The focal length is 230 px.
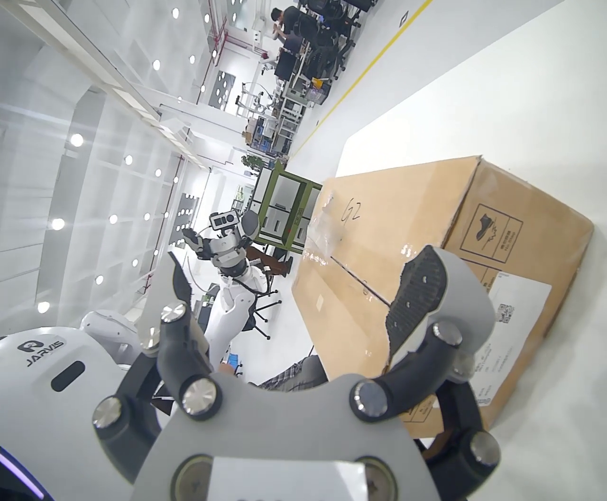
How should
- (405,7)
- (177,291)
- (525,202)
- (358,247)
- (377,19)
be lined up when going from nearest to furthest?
(177,291)
(525,202)
(358,247)
(405,7)
(377,19)

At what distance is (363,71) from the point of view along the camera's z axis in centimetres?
271.6

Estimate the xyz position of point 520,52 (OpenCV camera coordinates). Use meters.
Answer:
(0.309, -0.263, 0.266)

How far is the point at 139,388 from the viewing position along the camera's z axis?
0.232 feet

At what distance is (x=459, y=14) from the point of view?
1.331 metres

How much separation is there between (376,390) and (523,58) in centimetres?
45.6

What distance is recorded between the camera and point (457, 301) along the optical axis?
68 millimetres

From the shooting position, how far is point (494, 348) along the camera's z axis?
0.596 ft

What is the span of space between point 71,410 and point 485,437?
517 millimetres

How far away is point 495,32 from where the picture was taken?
3.391 ft

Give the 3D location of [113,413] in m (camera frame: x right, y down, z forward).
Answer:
(-0.052, 0.048, 0.059)

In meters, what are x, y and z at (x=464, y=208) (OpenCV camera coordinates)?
(0.111, -0.023, 0.144)

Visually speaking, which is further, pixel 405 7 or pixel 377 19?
pixel 377 19

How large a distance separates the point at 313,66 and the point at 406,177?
4.896 metres

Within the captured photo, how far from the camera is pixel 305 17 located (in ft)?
10.996

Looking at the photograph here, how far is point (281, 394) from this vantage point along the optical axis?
0.199ft

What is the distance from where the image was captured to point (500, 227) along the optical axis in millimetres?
151

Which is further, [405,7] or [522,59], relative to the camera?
[405,7]

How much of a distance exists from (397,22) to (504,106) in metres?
2.958

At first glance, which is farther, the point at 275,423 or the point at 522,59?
the point at 522,59

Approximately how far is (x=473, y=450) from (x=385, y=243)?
170 mm

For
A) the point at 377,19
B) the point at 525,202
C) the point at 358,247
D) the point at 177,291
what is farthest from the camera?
the point at 377,19

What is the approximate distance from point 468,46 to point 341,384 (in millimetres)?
1953
